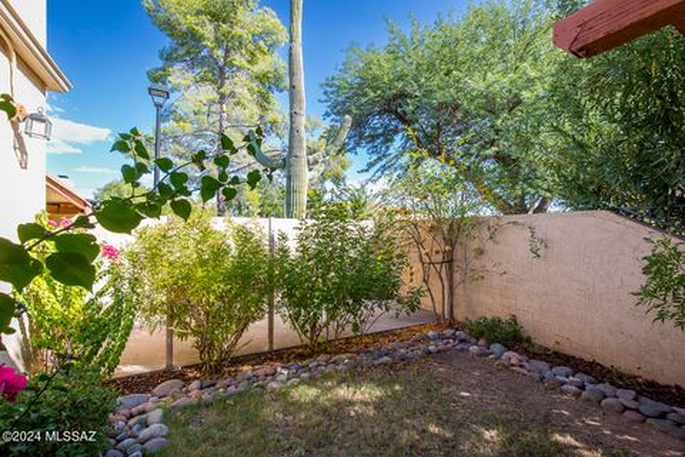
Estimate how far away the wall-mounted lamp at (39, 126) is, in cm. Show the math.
Edge pixels: (40, 107), (40, 138)
True size ≈ 25.5 cm
Size in the image = 138 − 107 = 31 px
Focal length ≈ 340 px
Depth = focal length × true size / size in the image = 340 × 25.5 / 31 = 279.7 cm
